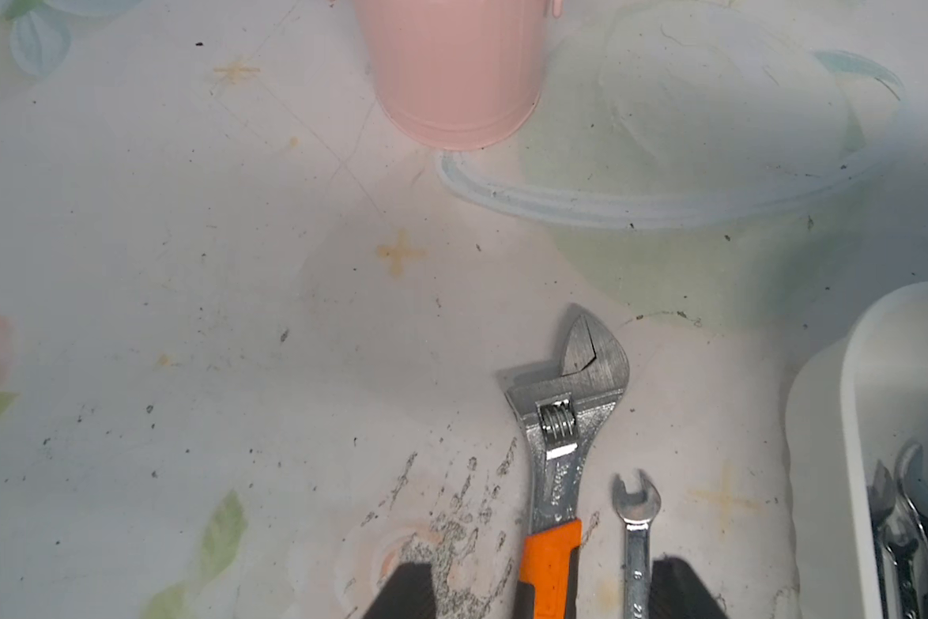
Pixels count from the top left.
lateral gap from the gripper to the small wrench at (639, 503):
right: 4.3cm
gripper advance needed to reach the small wrench at (639, 503):
10.1cm
